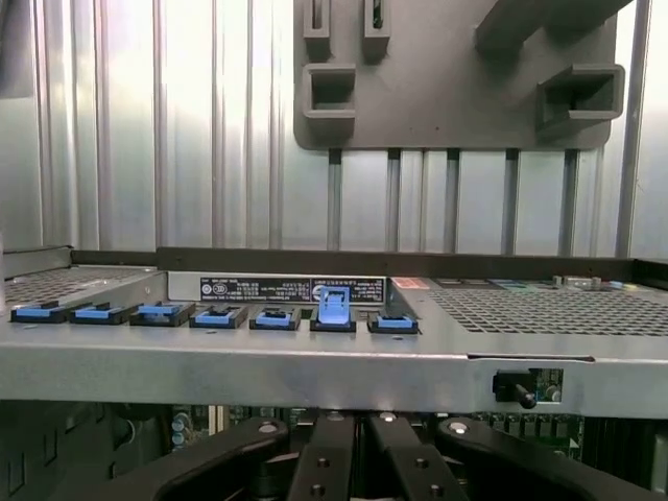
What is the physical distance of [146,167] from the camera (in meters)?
0.280

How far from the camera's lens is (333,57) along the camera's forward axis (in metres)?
0.266

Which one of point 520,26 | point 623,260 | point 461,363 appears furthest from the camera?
point 623,260

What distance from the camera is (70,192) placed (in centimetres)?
28.2

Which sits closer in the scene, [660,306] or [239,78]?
[660,306]

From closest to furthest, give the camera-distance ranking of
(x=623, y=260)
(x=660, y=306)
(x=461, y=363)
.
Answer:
(x=461, y=363) → (x=660, y=306) → (x=623, y=260)

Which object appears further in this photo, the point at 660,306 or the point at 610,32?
the point at 610,32

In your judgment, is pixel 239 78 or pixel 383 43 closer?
pixel 383 43

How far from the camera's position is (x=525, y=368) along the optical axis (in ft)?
0.379

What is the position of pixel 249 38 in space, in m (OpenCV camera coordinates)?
(-0.055, -0.145, 0.272)

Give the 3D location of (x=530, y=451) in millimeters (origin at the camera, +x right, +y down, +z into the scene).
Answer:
(43, 43, 89)

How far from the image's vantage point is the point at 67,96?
0.909 ft

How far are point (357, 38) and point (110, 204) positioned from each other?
0.658 feet

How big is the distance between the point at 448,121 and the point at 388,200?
64mm

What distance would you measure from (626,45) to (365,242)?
0.217 meters

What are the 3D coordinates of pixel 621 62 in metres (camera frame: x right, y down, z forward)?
(0.192, -0.129, 0.271)

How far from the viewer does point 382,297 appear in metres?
0.266

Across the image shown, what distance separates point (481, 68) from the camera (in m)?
0.265

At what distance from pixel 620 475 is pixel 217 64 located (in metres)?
0.385

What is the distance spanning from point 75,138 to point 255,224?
13.7 cm

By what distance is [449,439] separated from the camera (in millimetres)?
97

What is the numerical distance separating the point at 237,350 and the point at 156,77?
0.235m

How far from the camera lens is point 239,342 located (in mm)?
122
